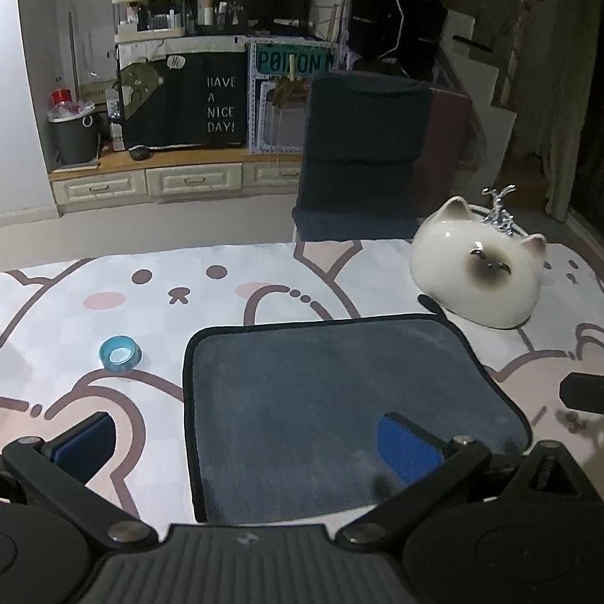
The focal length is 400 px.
<question>Relative to the blue tape roll, is the camera's pointing error a leftward one?</question>
<answer>no</answer>
<question>With x growing to the right, is centre_x minus the blue tape roll's x greater than zero?</question>
<answer>yes</answer>
<question>Moving the white ceramic cat bowl at x=483, y=276 which way, left or right, would make it more off-centre in the picture?</question>
<answer>right</answer>
